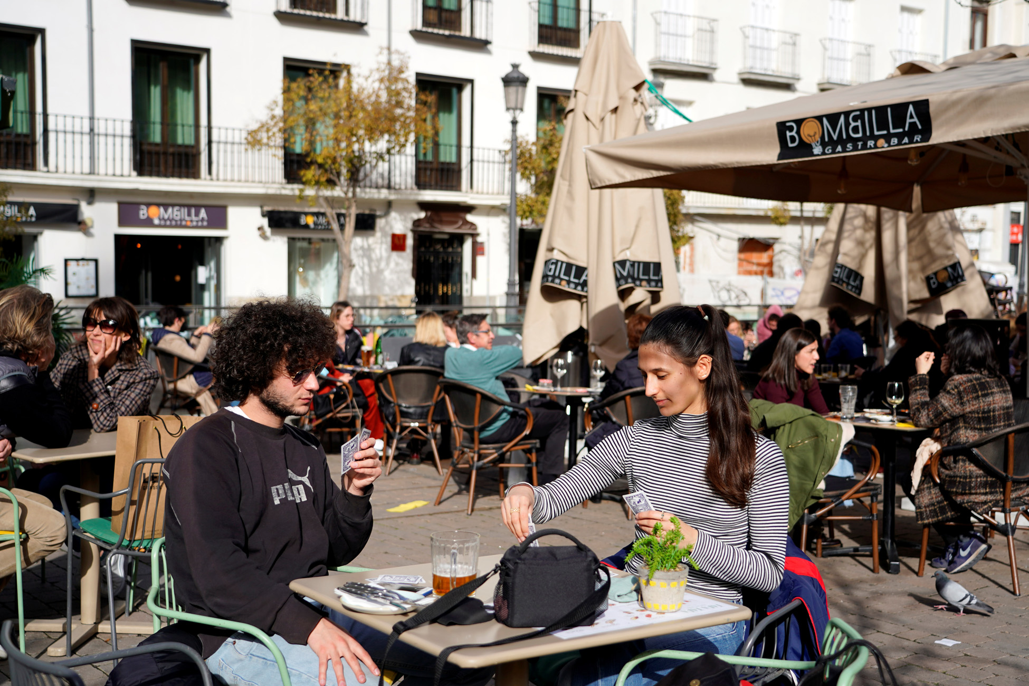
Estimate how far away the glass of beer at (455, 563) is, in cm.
256.1
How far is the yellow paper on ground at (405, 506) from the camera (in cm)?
738.7
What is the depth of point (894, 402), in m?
6.258
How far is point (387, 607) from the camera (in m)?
2.387
